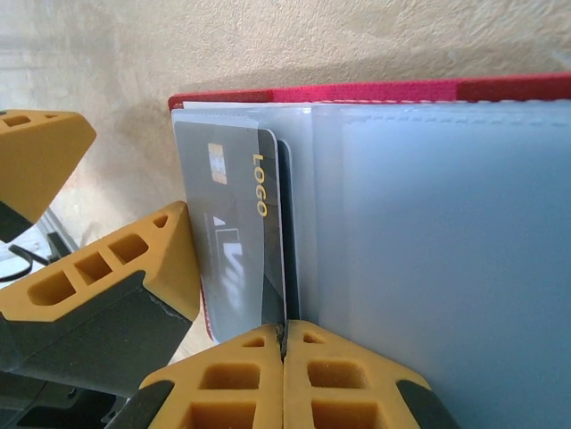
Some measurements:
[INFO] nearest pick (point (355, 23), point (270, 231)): point (355, 23)
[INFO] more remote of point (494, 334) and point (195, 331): point (195, 331)
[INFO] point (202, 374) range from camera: 0.066 m
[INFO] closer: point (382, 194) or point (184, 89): point (382, 194)
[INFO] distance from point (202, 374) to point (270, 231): 0.040 m
